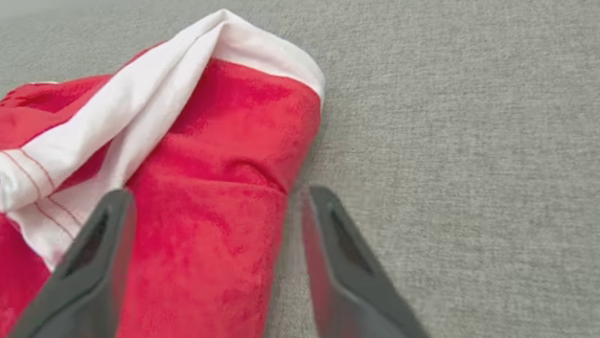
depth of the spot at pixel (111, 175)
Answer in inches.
6.4 in

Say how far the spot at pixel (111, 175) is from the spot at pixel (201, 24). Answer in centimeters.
6.8 cm

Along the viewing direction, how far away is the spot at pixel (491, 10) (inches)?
9.7 in

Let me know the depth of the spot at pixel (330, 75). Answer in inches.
9.5 in

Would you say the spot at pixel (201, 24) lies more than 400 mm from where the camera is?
nope

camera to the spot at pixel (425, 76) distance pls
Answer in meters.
0.227 m

